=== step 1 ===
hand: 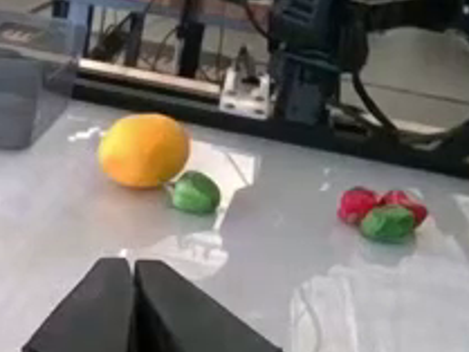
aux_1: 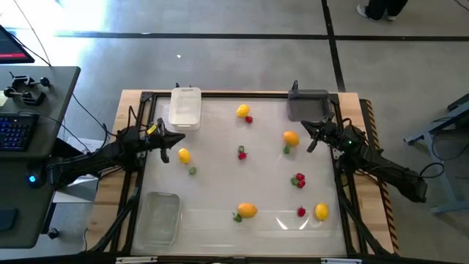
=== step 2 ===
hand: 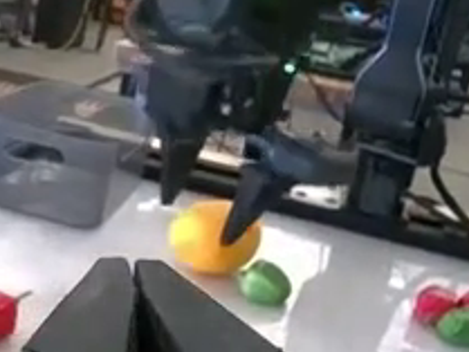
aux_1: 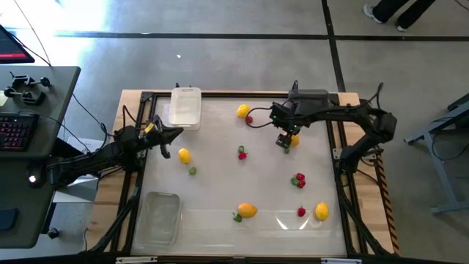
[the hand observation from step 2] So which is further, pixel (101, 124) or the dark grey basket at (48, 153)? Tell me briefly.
Farther: pixel (101, 124)

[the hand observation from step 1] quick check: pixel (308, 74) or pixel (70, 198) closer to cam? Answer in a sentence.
Pixel (70, 198) is closer.

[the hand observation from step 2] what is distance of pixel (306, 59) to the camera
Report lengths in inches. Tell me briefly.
Approximately 20.4 inches.

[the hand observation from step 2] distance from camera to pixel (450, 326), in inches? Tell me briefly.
About 22.3 inches from the camera.

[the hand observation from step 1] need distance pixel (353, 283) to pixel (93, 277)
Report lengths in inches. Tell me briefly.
Roughly 16.6 inches in a straight line.

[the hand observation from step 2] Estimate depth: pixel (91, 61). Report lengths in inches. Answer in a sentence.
I'd say 197.5 inches.

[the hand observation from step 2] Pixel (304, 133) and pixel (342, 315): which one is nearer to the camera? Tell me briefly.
Should be pixel (304, 133).

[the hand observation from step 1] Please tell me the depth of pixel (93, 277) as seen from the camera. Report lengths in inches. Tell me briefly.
About 3.8 inches from the camera.

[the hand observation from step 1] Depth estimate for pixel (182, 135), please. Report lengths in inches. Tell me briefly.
Somewhere near 22.8 inches.

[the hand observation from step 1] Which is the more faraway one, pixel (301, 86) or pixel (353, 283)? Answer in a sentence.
Pixel (301, 86) is deeper.

